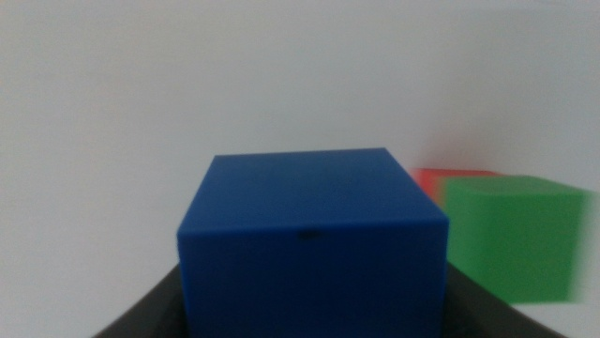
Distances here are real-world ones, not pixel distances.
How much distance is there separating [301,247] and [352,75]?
0.199 meters

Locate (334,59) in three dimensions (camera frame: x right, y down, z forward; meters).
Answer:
(0.022, -0.068, 0.264)

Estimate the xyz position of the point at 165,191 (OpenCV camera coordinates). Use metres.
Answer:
(-0.085, 0.014, 0.270)

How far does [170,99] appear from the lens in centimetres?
26.3

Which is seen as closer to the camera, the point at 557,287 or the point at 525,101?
the point at 557,287

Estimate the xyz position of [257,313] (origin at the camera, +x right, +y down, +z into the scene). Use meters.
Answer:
(-0.008, 0.029, 0.086)

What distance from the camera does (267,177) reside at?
12.1cm

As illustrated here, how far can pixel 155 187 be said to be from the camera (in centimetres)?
26.9

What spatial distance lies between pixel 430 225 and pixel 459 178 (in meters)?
0.146

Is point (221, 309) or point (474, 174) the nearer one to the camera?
point (221, 309)

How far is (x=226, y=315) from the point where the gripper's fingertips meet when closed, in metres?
0.038

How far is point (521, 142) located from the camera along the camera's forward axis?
10.83 inches

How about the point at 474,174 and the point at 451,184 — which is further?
the point at 474,174

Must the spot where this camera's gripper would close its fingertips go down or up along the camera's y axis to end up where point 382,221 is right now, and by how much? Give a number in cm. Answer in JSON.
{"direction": "up", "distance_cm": 2.1}

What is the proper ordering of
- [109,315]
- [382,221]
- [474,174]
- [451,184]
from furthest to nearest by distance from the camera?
[109,315] → [474,174] → [451,184] → [382,221]

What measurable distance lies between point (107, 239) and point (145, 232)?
2.5 cm

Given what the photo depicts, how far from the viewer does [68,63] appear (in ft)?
0.845

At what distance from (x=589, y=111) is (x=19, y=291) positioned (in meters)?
0.386

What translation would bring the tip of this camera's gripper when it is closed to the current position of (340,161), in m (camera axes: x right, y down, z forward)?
(0.010, -0.034, 0.019)

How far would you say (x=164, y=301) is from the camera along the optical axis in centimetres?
8.8

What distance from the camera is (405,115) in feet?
0.885

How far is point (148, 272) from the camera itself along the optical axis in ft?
0.907

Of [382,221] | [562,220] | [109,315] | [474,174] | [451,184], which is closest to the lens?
[382,221]

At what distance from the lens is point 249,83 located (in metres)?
0.264

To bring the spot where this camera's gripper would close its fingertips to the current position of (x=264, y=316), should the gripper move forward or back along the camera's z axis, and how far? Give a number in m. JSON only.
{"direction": "back", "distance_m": 0.033}

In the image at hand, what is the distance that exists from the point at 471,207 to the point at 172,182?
17.8 cm
